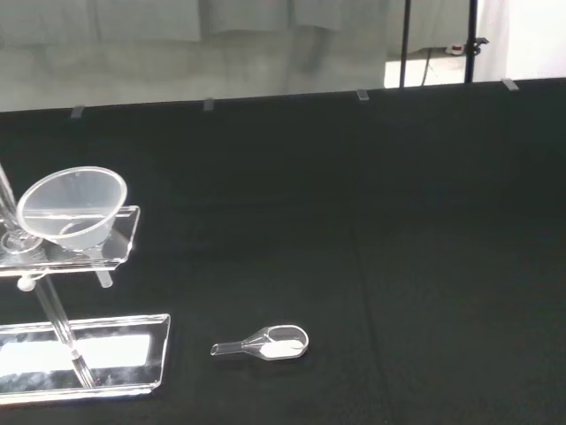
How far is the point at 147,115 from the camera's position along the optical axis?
3.302ft

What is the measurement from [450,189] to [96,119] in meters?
0.639

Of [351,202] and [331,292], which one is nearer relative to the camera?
[331,292]

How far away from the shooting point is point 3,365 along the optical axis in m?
0.591

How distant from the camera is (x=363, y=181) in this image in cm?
82.9

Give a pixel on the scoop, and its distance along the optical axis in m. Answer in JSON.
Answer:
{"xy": [265, 343], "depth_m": 0.586}

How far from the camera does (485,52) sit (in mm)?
1304

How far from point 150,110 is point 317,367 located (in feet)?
2.106

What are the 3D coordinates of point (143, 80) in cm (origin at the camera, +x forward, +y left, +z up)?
(130.4, 34.0, 32.1)

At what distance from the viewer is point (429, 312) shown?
630 mm

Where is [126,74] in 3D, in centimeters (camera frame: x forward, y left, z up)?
(129.2, 37.9, 33.0)

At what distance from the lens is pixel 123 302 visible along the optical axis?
2.159 ft

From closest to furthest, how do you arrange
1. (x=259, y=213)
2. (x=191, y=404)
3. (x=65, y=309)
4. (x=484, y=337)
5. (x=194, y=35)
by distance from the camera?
(x=191, y=404), (x=484, y=337), (x=65, y=309), (x=259, y=213), (x=194, y=35)

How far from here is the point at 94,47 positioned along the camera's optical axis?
4.064ft

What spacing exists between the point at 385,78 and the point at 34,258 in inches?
43.49

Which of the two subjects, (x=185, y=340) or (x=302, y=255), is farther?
(x=302, y=255)

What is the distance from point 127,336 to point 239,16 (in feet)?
2.746

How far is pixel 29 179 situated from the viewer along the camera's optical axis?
86.3 cm
